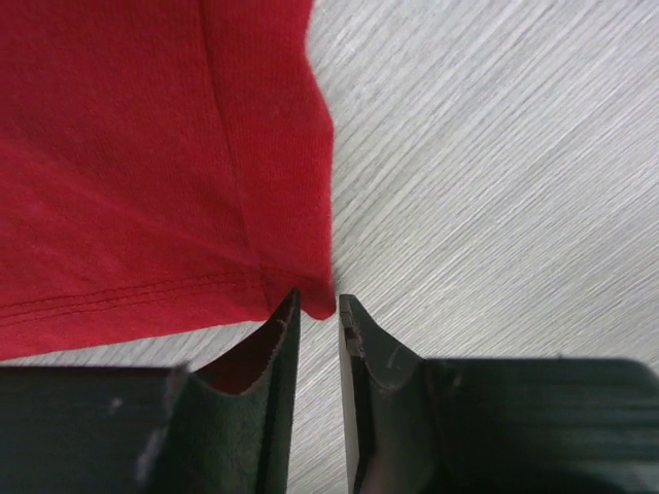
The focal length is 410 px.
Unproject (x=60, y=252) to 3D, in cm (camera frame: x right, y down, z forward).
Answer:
(-8.1, 0.1, 12.0)

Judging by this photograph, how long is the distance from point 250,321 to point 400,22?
112mm

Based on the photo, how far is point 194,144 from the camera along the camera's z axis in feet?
0.35

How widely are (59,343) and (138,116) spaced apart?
0.09 meters

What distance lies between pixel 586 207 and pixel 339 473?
0.21 m

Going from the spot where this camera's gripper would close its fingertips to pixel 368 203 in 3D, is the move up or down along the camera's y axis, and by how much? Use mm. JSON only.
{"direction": "up", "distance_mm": 33}

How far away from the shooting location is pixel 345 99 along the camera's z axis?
110 millimetres

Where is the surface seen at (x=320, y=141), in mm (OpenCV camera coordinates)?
(-3, -30, 112)

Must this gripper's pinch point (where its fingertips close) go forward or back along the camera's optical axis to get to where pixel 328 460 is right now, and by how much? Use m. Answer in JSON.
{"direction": "forward", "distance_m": 0.092}

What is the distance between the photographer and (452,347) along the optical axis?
0.20 metres

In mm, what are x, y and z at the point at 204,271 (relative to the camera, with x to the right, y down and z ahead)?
(-43, 7, 138)

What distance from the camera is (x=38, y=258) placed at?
0.12 meters

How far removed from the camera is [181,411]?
3.3 cm

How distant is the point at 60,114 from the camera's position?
95 mm

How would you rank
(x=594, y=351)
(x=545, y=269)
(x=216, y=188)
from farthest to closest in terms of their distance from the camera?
(x=594, y=351), (x=545, y=269), (x=216, y=188)

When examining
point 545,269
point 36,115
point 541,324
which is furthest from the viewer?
point 541,324

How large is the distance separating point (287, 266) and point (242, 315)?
0.03m

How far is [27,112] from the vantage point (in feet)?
0.31

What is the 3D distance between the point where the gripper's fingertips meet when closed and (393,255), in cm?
3.1

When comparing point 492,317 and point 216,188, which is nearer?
point 216,188

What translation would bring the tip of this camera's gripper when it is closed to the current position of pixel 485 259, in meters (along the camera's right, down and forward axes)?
(0.066, -0.014, 0.013)

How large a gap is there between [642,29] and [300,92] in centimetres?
10.1

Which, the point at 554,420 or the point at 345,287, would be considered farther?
the point at 345,287

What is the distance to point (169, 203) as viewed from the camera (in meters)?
0.12

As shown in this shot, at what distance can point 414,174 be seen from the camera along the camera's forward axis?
130mm

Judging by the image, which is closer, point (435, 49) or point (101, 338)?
point (435, 49)
